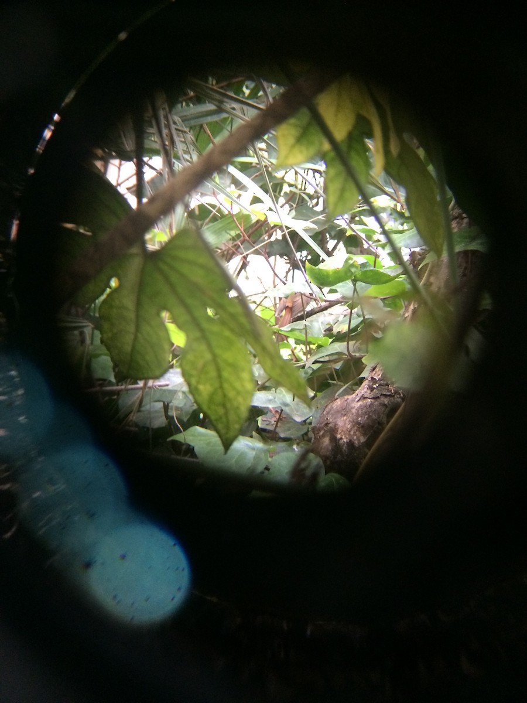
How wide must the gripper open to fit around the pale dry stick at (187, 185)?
11 millimeters
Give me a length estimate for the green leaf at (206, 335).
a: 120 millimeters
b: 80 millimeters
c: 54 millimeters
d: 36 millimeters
a
